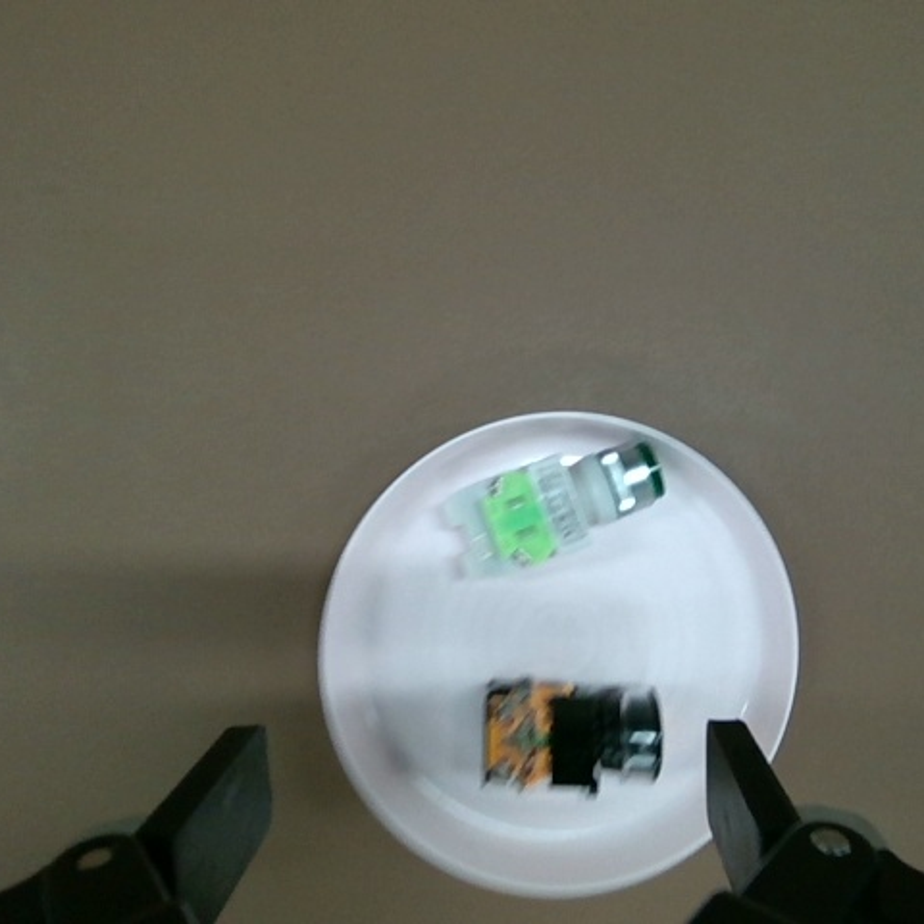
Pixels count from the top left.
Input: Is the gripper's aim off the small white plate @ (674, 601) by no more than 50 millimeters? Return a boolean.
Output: False
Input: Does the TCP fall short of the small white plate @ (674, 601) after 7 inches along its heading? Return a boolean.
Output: False
